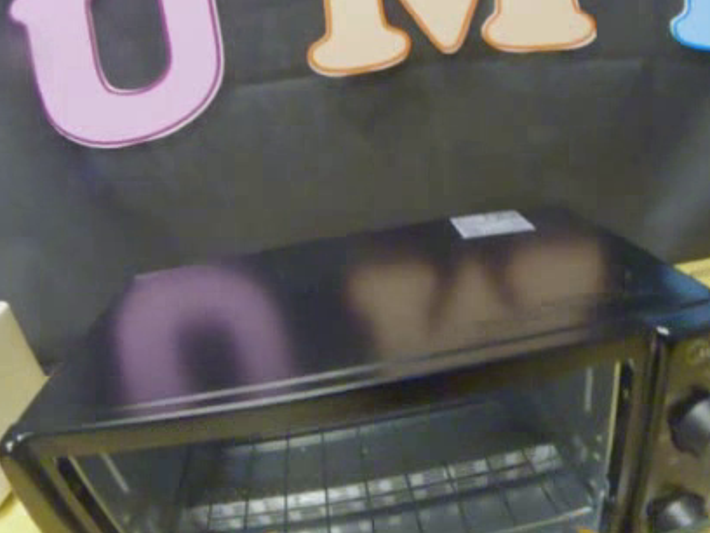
From the camera's viewpoint, the farther of the spot at pixel 416,354 and the spot at pixel 623,60 is the spot at pixel 623,60.
In camera coordinates, the glossy toaster oven located at 378,411 has a depth of twenty centimetres.
Along the camera's viewing axis, the spot at pixel 261,74 is sixty-two centimetres out.
The spot at pixel 249,4 is at a depth of fifty-nine centimetres.
